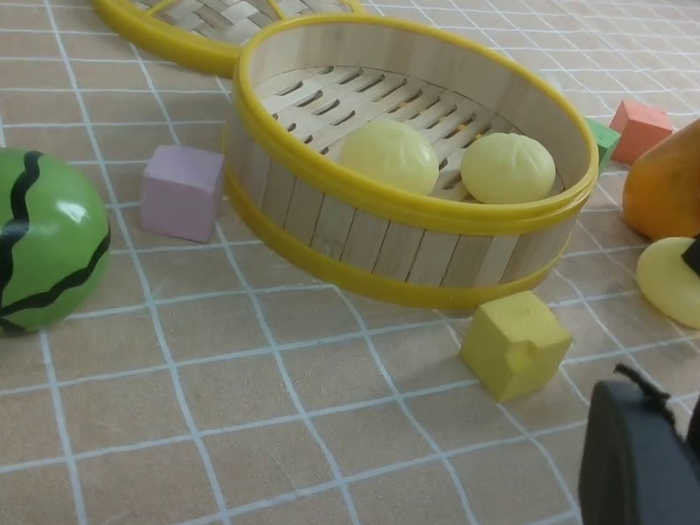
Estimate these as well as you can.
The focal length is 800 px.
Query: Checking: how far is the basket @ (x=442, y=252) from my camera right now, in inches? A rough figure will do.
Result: 16 in
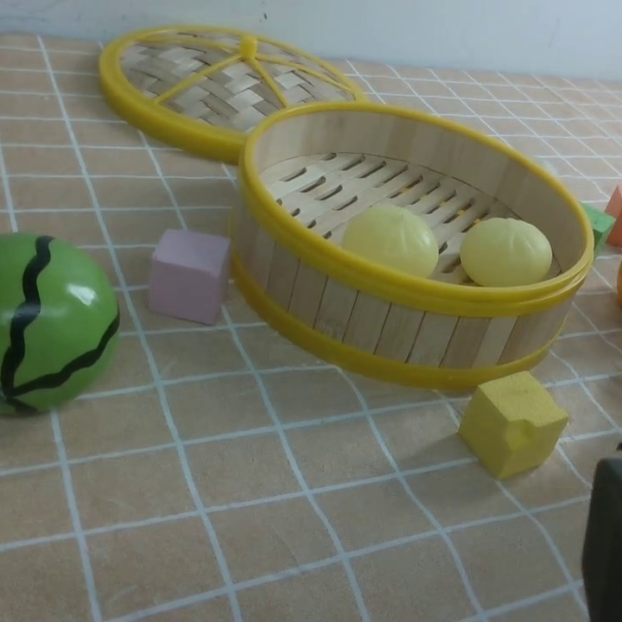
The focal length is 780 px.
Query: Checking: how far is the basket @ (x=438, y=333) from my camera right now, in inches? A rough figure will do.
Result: 16 in
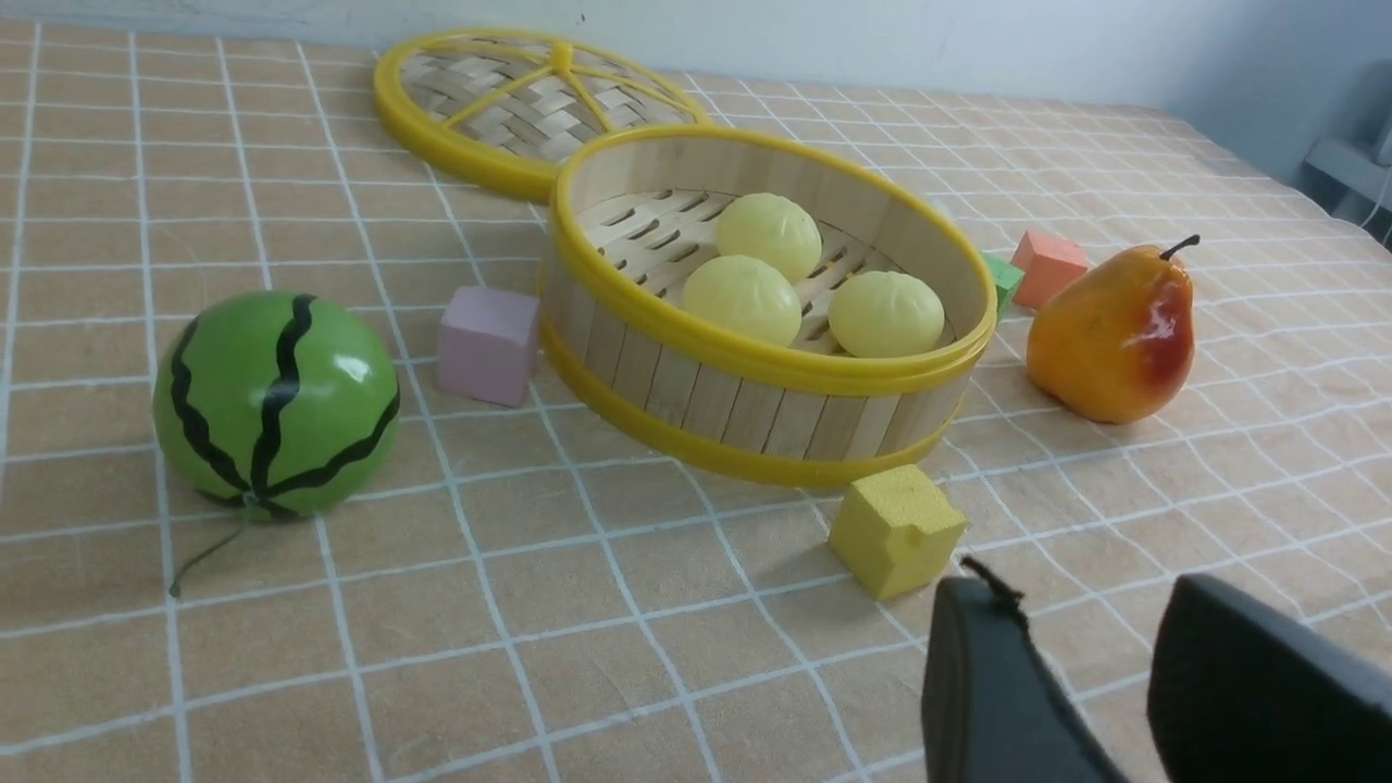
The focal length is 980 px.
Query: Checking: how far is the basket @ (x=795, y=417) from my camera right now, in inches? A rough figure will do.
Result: 16 in
